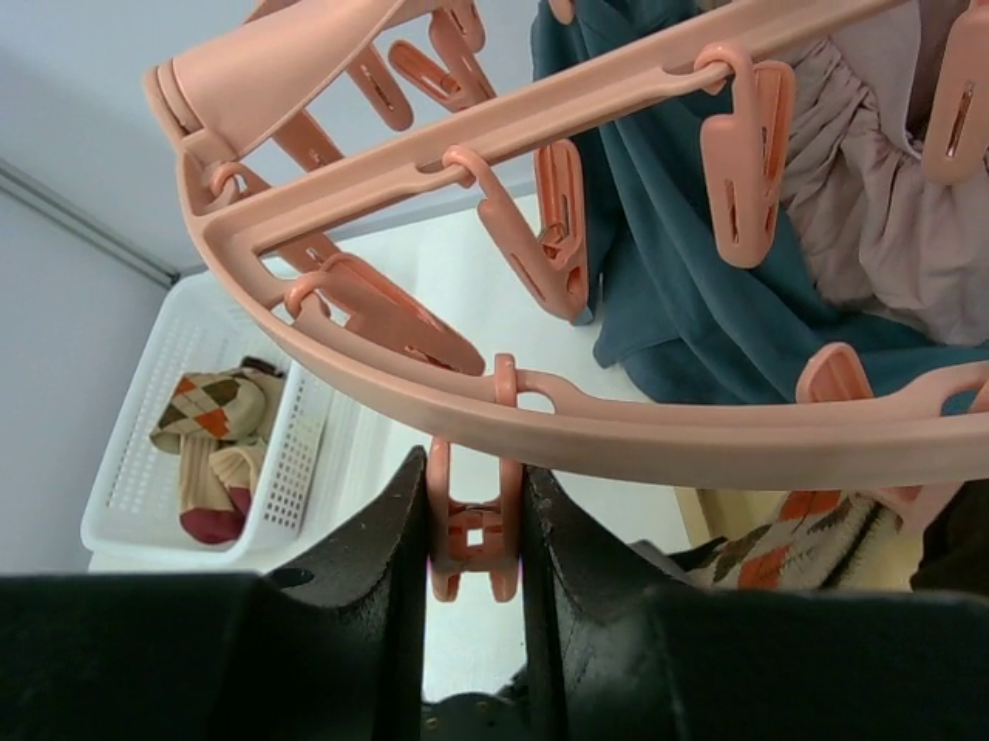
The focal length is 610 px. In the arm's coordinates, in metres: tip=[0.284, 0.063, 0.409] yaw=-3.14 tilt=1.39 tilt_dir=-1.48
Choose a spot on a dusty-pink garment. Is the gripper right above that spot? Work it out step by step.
Dusty-pink garment: pixel (881, 232)
Going straight down, the gripper lands at: (479, 457)
Gap right in the image ≈ 0.157 m
Gap up in the image ≈ 0.187 m
Image right, in the arm's axes = (cos(yaw), sin(yaw)) = (cos(-3.14), sin(-3.14)) = (-1.000, -0.002)
Image up, in the arm's axes = (-sin(yaw), cos(yaw)) = (0.002, -1.000)
Move = gap right × image right + gap up × image up = 0.157 × (-1.000, -0.002) + 0.187 × (0.002, -1.000) = (-0.157, -0.187) m
New position = tip + move = (0.284, 0.063) + (-0.157, -0.187) = (0.127, -0.124) m
Length of the move = √((-0.157)² + (-0.187)²) = 0.244 m
Lined up (within 0.02 m)? 0.244 ≥ 0.02, so no
